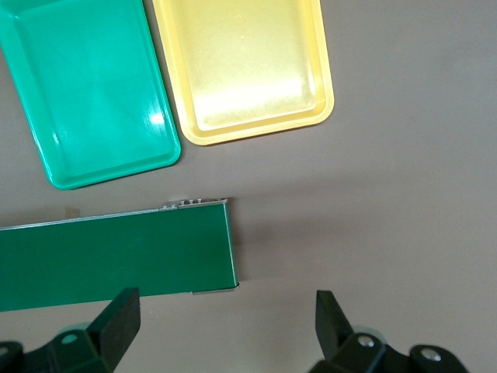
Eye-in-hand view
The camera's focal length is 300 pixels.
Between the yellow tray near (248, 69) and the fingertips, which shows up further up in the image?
The yellow tray near (248, 69) is further up in the image.
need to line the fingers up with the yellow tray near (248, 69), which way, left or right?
Hmm, right.
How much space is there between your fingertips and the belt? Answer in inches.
I'd put it at 16.8 inches.
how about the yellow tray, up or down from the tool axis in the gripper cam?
Up in the wrist-cam view.
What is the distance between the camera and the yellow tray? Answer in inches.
It's 20.7 inches away.
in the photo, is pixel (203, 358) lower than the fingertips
Yes.
